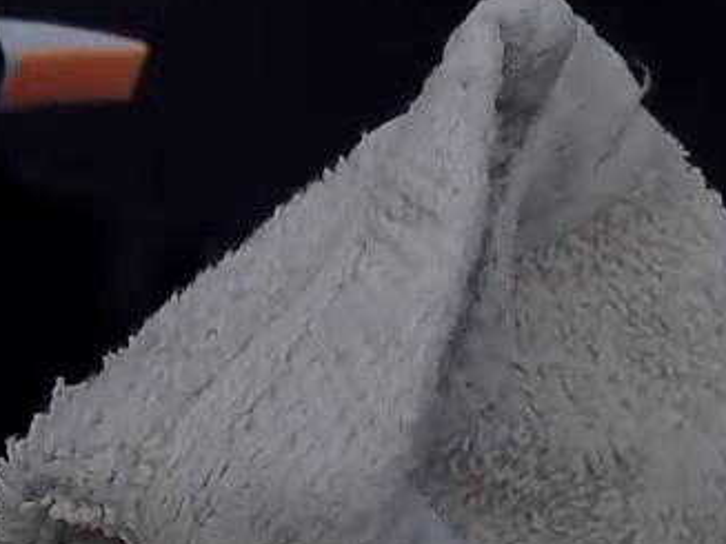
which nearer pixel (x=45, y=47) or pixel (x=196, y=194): Pixel (x=45, y=47).
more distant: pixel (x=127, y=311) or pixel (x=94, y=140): Pixel (x=94, y=140).
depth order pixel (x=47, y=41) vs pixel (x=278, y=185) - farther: Pixel (x=278, y=185).
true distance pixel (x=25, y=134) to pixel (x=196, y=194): 70mm.
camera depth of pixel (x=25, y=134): 375mm.
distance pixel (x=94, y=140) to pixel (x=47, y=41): 103mm.
